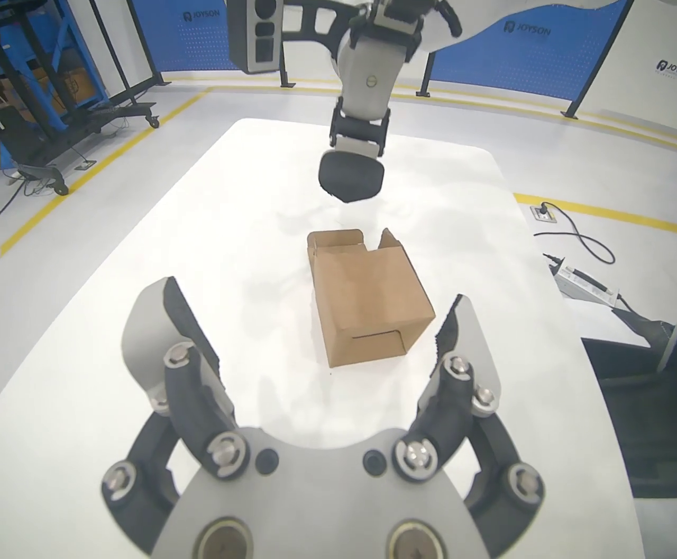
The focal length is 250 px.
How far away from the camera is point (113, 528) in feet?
0.531

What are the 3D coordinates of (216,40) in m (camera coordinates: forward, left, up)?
(2.395, 1.090, 2.469)

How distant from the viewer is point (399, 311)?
198 mm

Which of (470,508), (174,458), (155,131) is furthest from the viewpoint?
(155,131)

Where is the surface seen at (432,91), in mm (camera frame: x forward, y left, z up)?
(2472, -1112, 1953)

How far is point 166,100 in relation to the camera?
8.022 ft

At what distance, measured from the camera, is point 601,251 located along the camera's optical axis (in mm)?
1203

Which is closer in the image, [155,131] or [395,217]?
[395,217]

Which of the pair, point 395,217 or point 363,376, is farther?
point 395,217

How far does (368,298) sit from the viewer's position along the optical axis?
7.98 inches

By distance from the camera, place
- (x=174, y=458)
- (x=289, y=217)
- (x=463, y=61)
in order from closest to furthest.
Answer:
(x=174, y=458)
(x=289, y=217)
(x=463, y=61)

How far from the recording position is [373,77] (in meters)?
0.186

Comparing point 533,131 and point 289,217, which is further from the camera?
point 533,131

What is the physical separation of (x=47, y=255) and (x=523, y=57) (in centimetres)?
381.3

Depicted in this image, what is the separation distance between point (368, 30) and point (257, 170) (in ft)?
1.120

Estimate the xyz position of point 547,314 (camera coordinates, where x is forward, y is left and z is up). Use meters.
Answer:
(0.294, -0.272, -0.036)

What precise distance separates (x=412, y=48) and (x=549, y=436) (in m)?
0.333

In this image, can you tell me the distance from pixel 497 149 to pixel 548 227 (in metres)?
0.865

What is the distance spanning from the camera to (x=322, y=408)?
0.733 feet

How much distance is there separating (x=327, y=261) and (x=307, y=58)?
3.139m

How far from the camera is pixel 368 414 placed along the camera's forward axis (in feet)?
0.725

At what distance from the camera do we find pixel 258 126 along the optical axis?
1.903 ft

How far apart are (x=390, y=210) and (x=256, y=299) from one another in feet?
0.830
